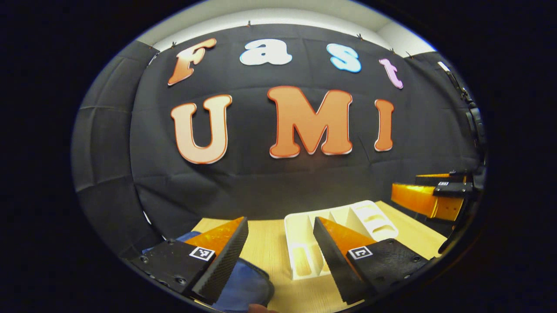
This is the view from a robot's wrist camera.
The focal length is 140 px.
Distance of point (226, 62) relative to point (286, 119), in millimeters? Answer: That's roughly 402 millimeters.
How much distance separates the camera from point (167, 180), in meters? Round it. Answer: Looks like 0.56 meters.
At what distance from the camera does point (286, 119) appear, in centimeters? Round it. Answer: It's roughly 52 centimeters from the lens.
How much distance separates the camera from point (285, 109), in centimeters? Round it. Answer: It's roughly 51 centimeters from the lens.
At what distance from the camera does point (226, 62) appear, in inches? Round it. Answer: Approximately 17 inches.
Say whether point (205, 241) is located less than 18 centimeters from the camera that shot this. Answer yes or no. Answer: Yes
